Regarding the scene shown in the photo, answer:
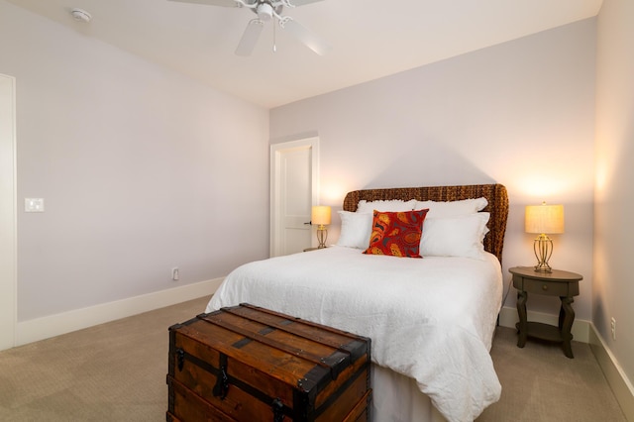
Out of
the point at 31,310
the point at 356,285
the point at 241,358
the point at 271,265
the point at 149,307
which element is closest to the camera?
the point at 241,358

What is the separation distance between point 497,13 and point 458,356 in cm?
260

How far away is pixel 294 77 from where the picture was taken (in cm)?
349

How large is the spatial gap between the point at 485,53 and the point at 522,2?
2.06 feet

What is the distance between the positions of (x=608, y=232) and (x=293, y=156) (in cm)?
346

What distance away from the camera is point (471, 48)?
9.36ft

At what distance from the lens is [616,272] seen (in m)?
1.83

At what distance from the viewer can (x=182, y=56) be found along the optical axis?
3.04m

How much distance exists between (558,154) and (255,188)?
348 cm

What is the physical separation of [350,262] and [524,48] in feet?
8.28

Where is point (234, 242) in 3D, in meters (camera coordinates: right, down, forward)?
(-1.13, 0.43, 4.05)

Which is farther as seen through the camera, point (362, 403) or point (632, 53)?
point (632, 53)

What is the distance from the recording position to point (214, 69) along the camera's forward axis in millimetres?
3314

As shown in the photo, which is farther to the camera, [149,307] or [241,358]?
[149,307]

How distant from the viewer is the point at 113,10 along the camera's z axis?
2.33 metres

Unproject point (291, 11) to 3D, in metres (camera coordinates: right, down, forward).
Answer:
(-0.20, -1.57, 2.34)

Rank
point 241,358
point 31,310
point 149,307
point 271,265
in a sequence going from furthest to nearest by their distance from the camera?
point 149,307
point 31,310
point 271,265
point 241,358

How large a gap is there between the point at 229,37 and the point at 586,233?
3496 mm

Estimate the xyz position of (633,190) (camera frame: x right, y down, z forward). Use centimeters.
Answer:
(164, -11, 154)

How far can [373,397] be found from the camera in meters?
1.44

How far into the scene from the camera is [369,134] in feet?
11.8

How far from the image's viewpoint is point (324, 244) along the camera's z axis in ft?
12.9

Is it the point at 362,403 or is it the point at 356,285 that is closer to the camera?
the point at 362,403
